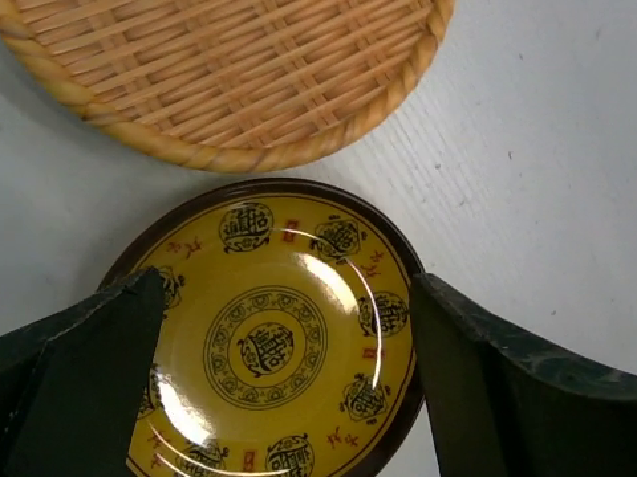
> Please estimate how far the surface at <56, 89> lies from the surface at <333, 82>. (Unit: centimeters) Roughly is fine.
approx 10 cm
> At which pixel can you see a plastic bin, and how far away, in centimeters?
I can't see the plastic bin here.
